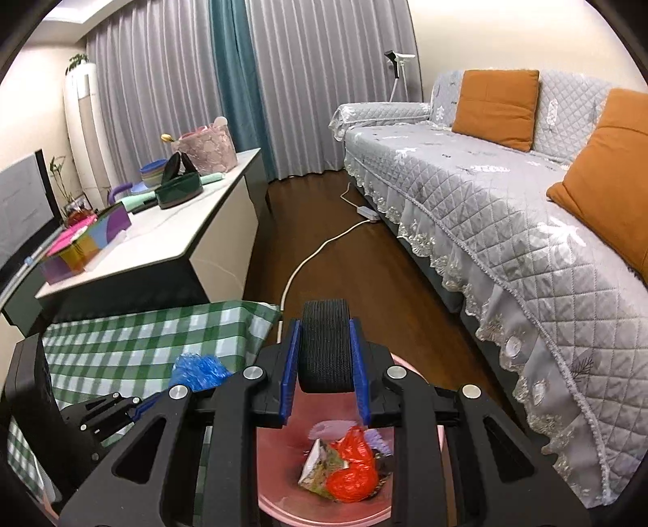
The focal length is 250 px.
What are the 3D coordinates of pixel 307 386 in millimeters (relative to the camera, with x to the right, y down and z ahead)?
(-7, 54, 103)

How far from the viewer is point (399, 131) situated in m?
1.12

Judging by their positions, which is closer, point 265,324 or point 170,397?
point 170,397

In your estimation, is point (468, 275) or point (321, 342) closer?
point (321, 342)

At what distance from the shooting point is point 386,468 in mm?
301

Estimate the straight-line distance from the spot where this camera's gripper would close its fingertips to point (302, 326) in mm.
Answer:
16

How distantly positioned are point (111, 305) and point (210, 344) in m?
0.27

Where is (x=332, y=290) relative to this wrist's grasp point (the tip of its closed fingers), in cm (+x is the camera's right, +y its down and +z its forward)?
(2.9, 4.6, 71.5)

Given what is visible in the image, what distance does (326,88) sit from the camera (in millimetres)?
1687

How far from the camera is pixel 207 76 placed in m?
1.45

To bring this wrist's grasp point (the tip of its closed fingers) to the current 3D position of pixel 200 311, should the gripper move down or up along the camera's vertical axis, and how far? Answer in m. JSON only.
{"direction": "down", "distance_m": 0.038}

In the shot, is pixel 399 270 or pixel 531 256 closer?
pixel 531 256

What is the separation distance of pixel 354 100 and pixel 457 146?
4.834 feet

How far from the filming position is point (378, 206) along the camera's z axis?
101.6cm

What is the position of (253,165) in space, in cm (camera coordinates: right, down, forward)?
(-31.1, -44.8, 101.0)

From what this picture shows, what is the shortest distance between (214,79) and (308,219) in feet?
5.01

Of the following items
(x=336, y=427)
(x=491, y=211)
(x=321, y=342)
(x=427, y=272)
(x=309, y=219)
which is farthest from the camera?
(x=309, y=219)

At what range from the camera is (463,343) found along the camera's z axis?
576mm

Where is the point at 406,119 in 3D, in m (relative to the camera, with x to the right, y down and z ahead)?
(0.562, -1.003, 1.420)

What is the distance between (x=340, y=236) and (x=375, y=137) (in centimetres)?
49.5

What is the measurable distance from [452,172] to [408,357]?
46.7cm

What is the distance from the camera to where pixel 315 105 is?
1.77 m

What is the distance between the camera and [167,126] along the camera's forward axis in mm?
1613

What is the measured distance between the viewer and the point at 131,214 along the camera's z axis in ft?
2.10

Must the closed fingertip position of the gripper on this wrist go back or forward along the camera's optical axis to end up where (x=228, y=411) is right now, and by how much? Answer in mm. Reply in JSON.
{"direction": "back", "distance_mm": 70}

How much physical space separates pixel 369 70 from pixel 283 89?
29.96 inches

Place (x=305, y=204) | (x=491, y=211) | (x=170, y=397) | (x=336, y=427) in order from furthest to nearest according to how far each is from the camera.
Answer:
(x=305, y=204) > (x=336, y=427) > (x=491, y=211) > (x=170, y=397)
